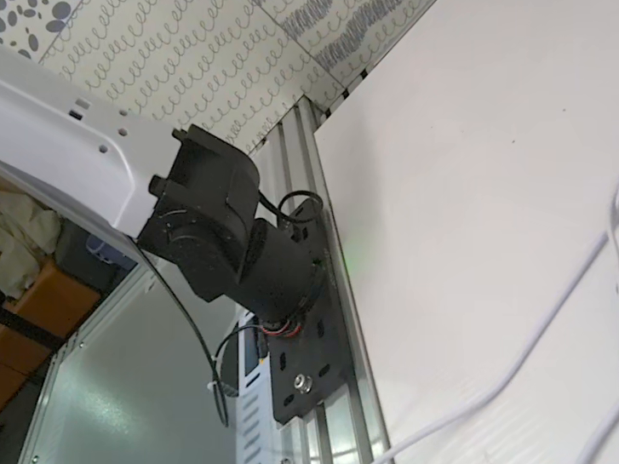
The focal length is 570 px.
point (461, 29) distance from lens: 50 centimetres.
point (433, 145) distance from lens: 45 centimetres.
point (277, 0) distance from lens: 64 centimetres.
